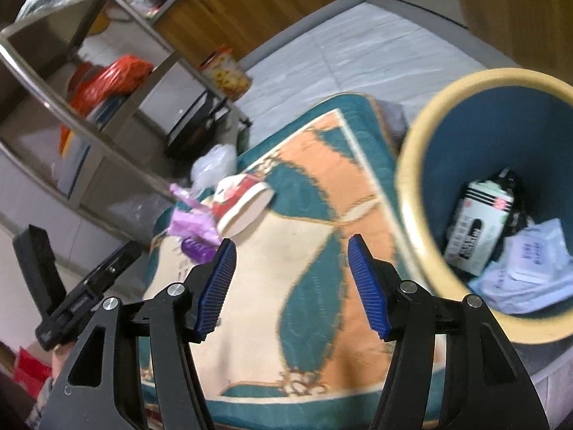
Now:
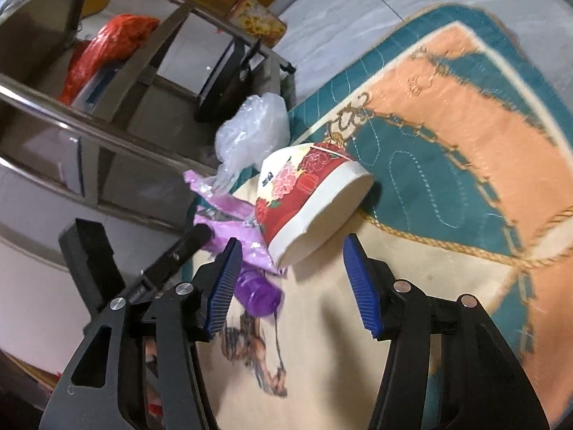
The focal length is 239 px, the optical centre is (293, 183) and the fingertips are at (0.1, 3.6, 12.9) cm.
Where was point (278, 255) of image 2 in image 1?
[221, 229]
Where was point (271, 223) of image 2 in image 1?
[220, 213]
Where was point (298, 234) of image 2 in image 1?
[232, 217]
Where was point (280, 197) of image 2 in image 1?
[226, 200]
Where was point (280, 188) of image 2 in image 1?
[227, 195]
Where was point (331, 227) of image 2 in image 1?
[251, 215]
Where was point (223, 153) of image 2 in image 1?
[197, 175]
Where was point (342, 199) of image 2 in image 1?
[256, 199]
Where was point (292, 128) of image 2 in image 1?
[238, 166]
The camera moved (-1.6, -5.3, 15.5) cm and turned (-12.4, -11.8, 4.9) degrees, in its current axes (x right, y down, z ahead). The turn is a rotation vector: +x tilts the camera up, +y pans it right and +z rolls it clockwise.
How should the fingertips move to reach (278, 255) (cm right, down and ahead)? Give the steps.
Match in image 1: (221, 229)
Lens distortion: small
With the camera's turn undone = (221, 229) rotated by (12.4, 11.8, -4.9) degrees = (275, 179)
Disparity in y = 179 - 255 = -76 px
Pixels from centre = 179 - 183 = -4 px
Depth = (focal length * move down - pixels from centre * move ahead) / disparity = (239 * (-5.3) - (-4) * 15.5) / (-76) = (-1266.7 - (-62)) / (-76) = -1204.7 / (-76) = 15.9 cm
Right of the camera: about -1.0 cm
Down from the camera: about 5.0 cm
From the fingertips = (right, down, depth) - fingertips = (-1.0, 5.0, 15.9) - (0.1, 3.6, 12.9) = (-1.1, 1.4, 3.0) cm
Between the fingers? no
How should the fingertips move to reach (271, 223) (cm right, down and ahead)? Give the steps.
Match in image 1: (220, 213)
Lens distortion: small
With the camera's turn undone = (220, 213) rotated by (12.4, 11.8, -4.9) degrees = (272, 165)
Disparity in y = 165 - 223 = -58 px
Pixels from centre = 165 - 183 = -18 px
Depth = (focal length * move down - pixels from centre * move ahead) / disparity = (239 * (-5.3) - (-18) * 15.5) / (-58) = (-1266.7 - (-279)) / (-58) = -987.7 / (-58) = 17.0 cm
Right of the camera = (x - centre x) * depth / focal length = (271 - 293) * 17.0 / 239 = -1.6 cm
Down from the camera = (y - centre y) * depth / focal length = (223 - 183) * 17.0 / 239 = 2.8 cm
From the fingertips = (right, down, depth) - fingertips = (-1.6, 2.8, 17.0) - (0.1, 3.6, 12.9) = (-1.7, -0.8, 4.1) cm
Between the fingers? no
